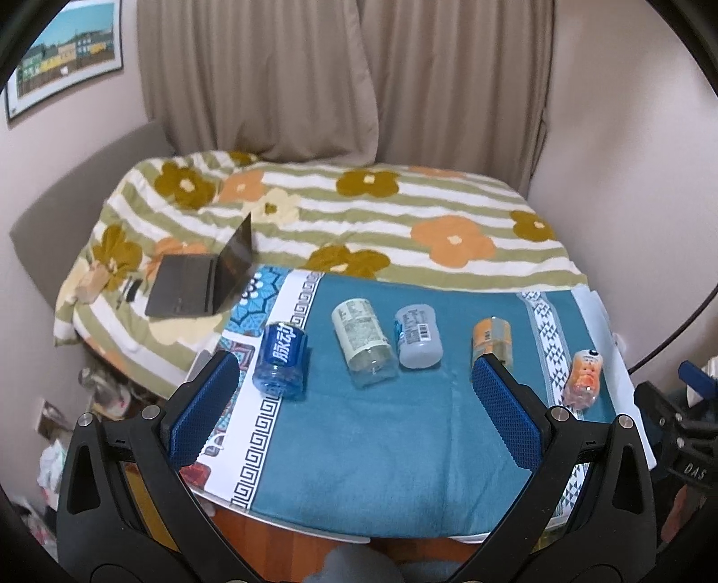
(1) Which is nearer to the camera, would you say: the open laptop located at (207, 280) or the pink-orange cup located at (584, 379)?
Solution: the pink-orange cup
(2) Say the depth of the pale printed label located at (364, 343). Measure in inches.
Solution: 13.2 inches
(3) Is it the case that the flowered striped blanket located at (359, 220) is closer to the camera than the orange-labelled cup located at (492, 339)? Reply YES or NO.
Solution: NO
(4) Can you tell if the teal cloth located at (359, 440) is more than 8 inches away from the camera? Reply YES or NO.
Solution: YES
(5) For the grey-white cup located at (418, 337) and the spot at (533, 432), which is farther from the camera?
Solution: the grey-white cup located at (418, 337)
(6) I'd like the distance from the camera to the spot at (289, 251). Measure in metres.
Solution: 0.850 metres
